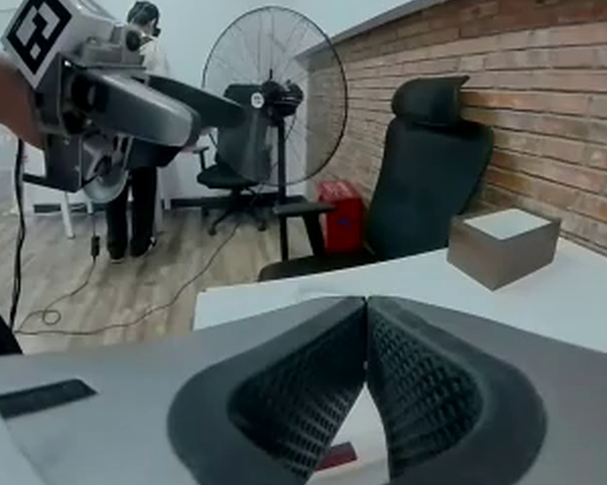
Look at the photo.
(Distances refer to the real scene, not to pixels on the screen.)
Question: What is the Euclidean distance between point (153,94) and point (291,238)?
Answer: Approx. 224.7 cm

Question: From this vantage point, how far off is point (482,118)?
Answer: Approx. 80.8 cm

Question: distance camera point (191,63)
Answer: Approx. 243.2 cm

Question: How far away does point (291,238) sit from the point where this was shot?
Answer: Approx. 243.3 cm

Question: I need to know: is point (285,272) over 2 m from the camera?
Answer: Nope

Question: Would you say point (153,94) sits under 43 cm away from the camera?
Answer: Yep

